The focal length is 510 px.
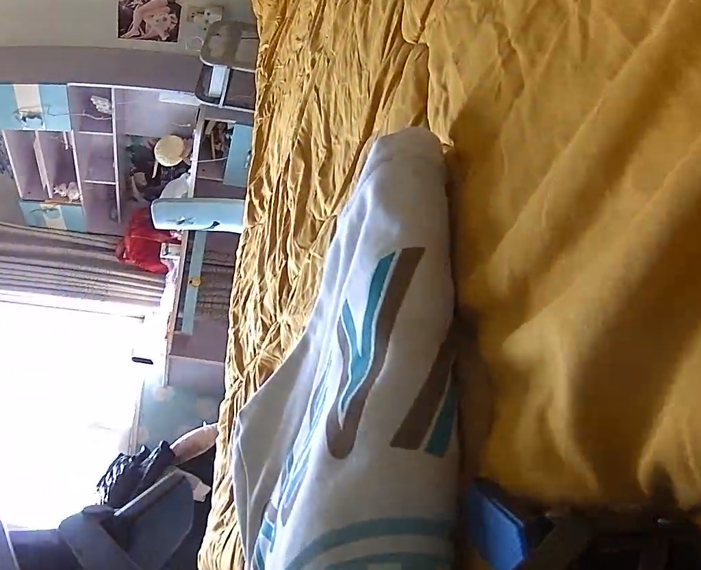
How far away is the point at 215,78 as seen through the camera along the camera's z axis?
1.839 m

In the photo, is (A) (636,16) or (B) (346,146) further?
(B) (346,146)

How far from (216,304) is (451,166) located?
9.587 ft

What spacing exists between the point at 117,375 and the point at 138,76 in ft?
5.560

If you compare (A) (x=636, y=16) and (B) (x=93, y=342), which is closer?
(A) (x=636, y=16)

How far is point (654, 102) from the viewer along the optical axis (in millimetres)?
108

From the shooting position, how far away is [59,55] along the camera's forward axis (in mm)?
1968

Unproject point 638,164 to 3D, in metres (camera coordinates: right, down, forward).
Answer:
(0.071, -0.032, 0.110)

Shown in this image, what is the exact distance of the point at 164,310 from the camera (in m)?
2.636

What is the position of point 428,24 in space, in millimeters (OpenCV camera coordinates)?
(52, -172, 303)

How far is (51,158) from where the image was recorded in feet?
7.918

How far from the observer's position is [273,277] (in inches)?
27.26

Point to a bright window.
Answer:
(34, 396)

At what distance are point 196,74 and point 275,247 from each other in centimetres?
180.3

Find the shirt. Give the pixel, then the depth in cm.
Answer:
[370, 382], 17.0 cm

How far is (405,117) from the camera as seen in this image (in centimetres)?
31.9

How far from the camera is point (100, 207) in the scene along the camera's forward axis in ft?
9.355

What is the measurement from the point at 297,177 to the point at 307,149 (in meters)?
0.038

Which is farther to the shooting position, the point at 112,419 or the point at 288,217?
the point at 112,419
